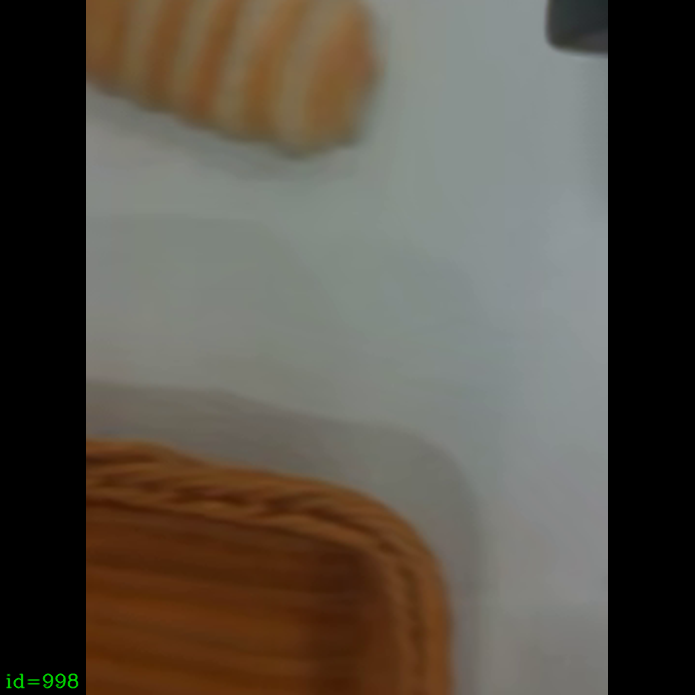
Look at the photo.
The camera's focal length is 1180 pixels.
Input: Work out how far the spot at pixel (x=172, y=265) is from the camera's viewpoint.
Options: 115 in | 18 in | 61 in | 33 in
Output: 18 in
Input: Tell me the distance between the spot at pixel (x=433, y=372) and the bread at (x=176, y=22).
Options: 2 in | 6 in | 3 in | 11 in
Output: 6 in
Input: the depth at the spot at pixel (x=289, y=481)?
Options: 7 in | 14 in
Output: 14 in
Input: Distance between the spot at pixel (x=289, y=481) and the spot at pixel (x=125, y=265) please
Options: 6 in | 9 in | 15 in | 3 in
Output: 6 in
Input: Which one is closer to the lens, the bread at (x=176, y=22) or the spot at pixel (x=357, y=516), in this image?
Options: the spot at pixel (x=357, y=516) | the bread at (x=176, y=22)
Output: the spot at pixel (x=357, y=516)
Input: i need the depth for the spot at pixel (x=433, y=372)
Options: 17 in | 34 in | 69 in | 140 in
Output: 17 in
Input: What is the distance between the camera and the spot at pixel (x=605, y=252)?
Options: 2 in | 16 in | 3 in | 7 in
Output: 16 in
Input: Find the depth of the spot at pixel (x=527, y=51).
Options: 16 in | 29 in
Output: 16 in
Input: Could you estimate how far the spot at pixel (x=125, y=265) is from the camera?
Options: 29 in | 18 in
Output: 18 in
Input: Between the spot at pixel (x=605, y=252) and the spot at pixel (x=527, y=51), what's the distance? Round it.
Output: 3 in
